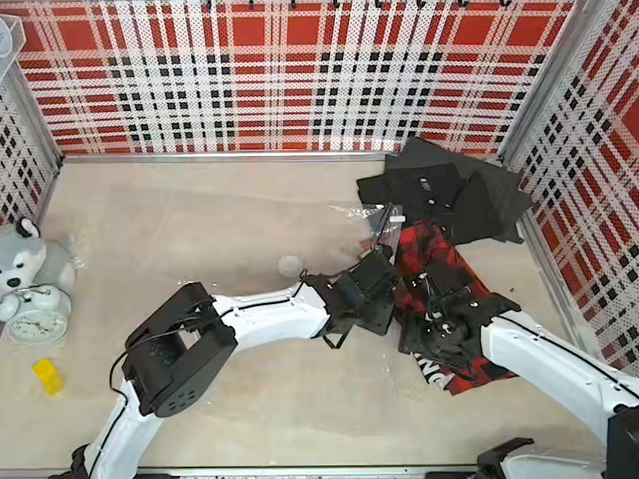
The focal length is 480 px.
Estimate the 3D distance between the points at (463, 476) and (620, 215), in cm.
55.7
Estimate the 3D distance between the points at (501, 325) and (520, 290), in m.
0.479
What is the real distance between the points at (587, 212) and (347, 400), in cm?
62.9
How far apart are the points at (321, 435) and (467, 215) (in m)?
0.583
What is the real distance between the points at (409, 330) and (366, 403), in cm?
16.8
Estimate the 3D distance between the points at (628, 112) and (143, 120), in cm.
103.5
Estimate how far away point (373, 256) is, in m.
0.709
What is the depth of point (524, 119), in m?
1.157
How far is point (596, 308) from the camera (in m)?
0.959
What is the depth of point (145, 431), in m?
0.576
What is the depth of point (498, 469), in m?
0.648
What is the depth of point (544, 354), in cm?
53.2
